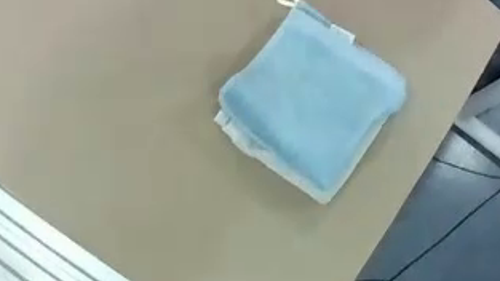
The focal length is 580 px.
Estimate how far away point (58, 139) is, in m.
0.66
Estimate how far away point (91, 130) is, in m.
0.67
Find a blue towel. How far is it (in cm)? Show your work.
Location: (305, 107)
Endpoints: (263, 161), (354, 40)
Apparent size = √((354 - 263)² + (161 - 40)²) = 151 px
Real size ≈ 18.7 cm
Distance = focal length × real size / apparent size = 580 × 18.7 / 151 = 71.8 cm
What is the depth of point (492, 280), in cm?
166.6
